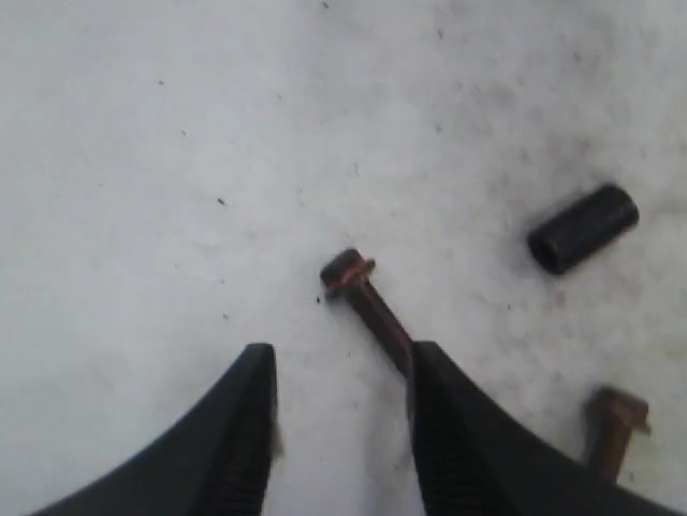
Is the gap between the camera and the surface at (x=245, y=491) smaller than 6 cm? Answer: no
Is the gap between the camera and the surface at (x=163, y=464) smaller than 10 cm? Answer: yes
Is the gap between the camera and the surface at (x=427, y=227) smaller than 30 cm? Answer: yes
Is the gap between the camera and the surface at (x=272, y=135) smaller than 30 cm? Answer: yes
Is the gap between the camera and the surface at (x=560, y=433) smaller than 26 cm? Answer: yes
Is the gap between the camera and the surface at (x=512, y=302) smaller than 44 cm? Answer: yes
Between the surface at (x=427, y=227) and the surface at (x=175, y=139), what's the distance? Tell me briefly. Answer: Going straight from the surface at (x=427, y=227) to the surface at (x=175, y=139) covers 9.1 cm.
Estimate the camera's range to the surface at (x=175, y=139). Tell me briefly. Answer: The camera sees the surface at (x=175, y=139) at a depth of 17.5 cm.
